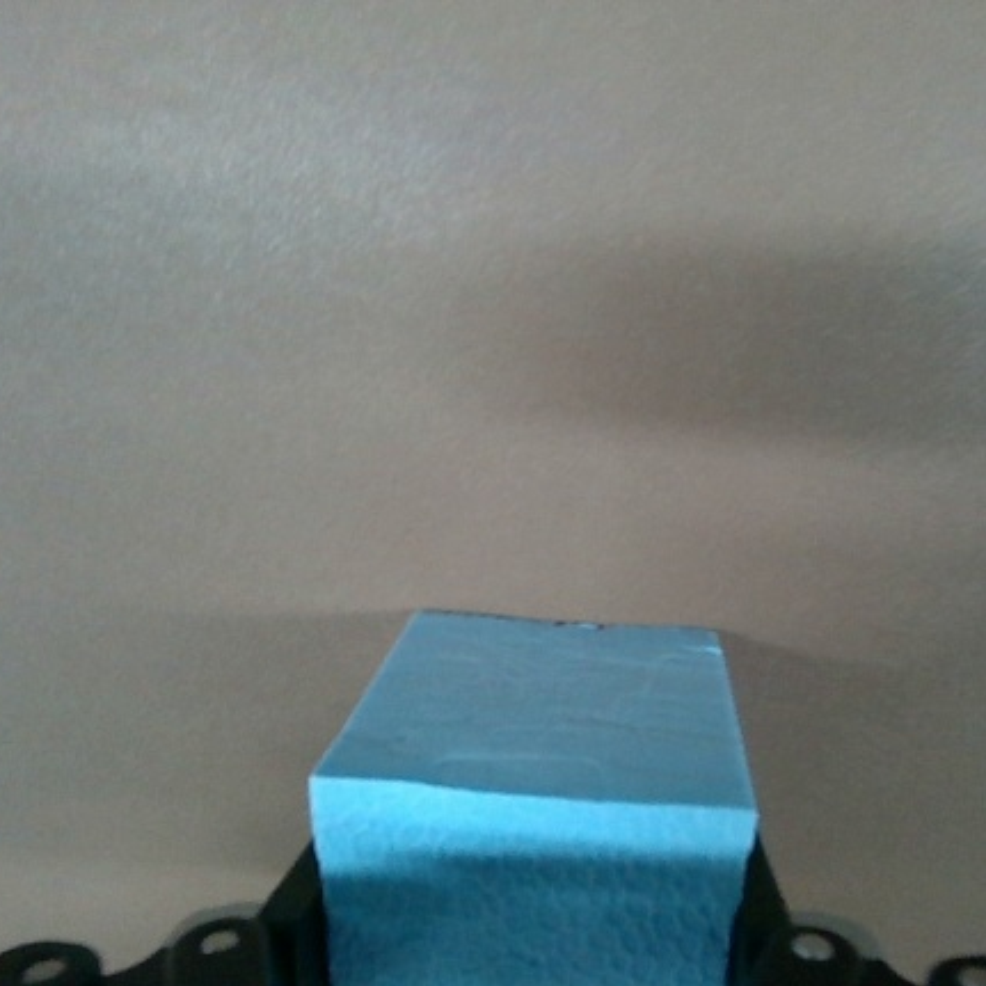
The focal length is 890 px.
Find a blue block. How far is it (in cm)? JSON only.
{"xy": [534, 806], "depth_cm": 12.0}
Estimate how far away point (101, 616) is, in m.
0.174
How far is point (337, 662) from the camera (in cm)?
17.5
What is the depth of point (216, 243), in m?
0.153
